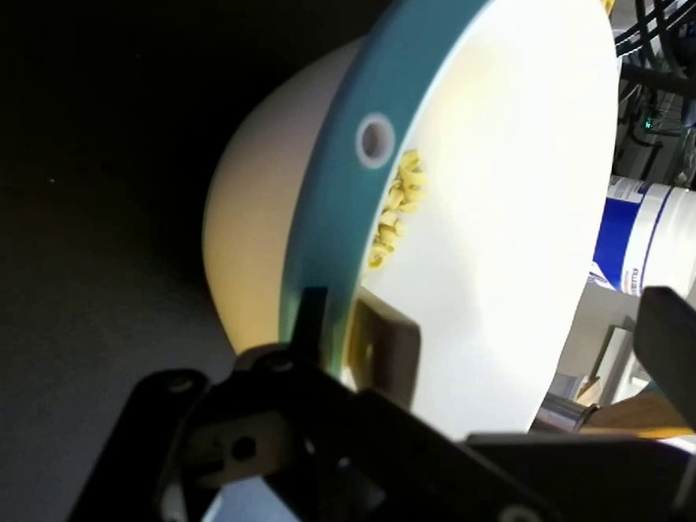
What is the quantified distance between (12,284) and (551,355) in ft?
1.034

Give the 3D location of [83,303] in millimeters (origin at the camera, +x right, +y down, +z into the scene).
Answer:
(-122, 20, 274)

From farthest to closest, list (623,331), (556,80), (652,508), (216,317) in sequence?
(623,331) > (216,317) > (556,80) > (652,508)

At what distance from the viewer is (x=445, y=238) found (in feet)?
1.299

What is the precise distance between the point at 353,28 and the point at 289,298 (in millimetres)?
278

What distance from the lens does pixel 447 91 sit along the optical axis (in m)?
0.327

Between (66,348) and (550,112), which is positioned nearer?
(66,348)

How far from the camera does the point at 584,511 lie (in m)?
0.080

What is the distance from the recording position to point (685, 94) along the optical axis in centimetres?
109.7

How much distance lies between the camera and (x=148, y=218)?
29.0 centimetres

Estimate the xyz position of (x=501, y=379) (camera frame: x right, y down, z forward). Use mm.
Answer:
(103, 79, 383)

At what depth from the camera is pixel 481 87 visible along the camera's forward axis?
31.6 centimetres

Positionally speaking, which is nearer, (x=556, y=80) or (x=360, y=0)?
(x=556, y=80)

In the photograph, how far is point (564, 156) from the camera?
33.3 cm

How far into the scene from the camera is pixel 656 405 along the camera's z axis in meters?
0.581

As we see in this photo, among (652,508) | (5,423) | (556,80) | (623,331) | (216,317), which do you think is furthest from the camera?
(623,331)

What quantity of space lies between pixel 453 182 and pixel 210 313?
17.4 centimetres

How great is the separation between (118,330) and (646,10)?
1.264 m

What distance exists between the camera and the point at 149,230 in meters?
0.293

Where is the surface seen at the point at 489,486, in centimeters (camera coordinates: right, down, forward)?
(1.8, 2.9, 7.4)

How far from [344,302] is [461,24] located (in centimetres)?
8.7

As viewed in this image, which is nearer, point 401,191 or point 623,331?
point 401,191

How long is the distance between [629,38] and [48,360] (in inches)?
49.69
